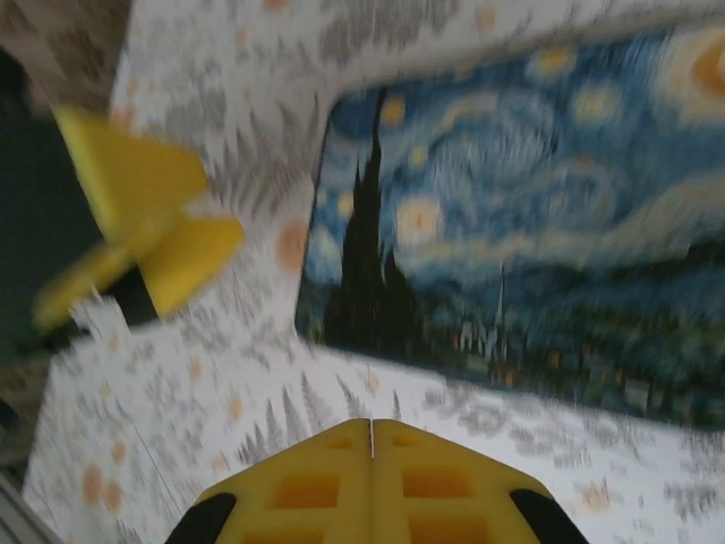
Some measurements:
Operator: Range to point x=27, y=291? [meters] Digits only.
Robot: 0.105
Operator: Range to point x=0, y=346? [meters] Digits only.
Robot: 0.111
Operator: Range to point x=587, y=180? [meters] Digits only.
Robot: 0.151
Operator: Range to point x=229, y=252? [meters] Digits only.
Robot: 0.236
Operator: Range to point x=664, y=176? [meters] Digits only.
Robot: 0.138
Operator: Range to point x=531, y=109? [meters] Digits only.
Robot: 0.165
